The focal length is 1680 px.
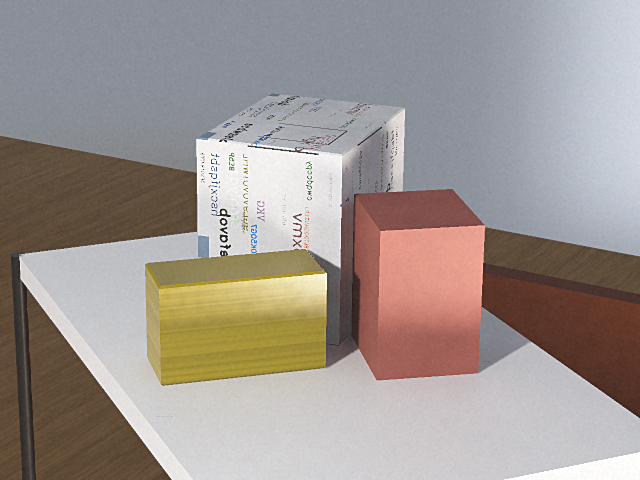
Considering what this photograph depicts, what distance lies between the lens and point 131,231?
5.779m

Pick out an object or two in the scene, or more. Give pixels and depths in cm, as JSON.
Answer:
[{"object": "block", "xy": [417, 283], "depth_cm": 77.9}]

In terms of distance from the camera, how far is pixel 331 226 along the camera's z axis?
810 mm

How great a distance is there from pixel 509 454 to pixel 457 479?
0.034 meters

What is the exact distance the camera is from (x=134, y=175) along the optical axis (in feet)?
20.978

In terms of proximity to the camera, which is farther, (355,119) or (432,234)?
(355,119)

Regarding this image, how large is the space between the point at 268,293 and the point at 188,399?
0.061 meters

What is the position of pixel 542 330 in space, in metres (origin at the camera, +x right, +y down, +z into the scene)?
(0.169, 0.069, 1.275)

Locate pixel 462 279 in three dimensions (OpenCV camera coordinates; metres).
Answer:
(0.066, 0.018, 0.782)

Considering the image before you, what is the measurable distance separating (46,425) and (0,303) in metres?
0.892

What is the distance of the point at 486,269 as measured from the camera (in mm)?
1294

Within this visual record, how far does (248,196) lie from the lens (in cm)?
82.1

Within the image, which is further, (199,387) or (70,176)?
(70,176)

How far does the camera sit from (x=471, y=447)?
28.56 inches

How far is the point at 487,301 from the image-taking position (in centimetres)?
129.3

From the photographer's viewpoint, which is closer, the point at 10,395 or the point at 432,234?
the point at 432,234

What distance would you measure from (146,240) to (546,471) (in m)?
0.346

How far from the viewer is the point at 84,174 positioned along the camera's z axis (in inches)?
251.92
